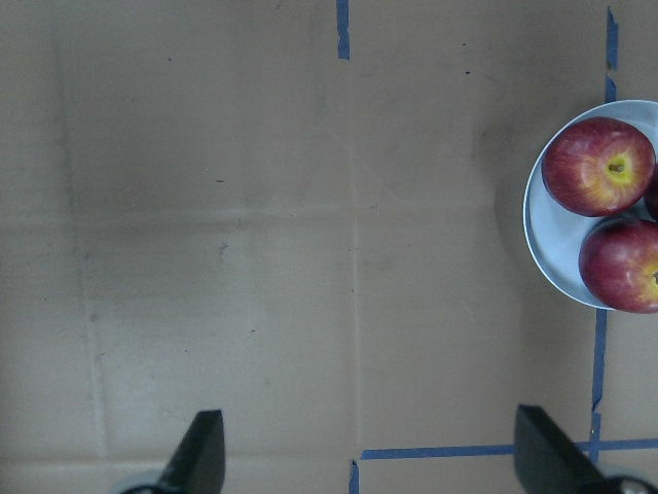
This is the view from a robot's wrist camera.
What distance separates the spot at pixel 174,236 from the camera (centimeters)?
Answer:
43.6 centimeters
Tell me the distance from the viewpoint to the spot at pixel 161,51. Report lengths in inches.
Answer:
16.3 inches
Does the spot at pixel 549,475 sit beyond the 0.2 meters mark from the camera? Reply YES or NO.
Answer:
NO
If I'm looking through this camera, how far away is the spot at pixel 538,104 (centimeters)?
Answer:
42.2 centimeters
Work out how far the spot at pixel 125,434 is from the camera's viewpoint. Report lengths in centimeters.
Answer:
46.1 centimeters
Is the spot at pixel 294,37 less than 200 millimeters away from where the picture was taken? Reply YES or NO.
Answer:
NO
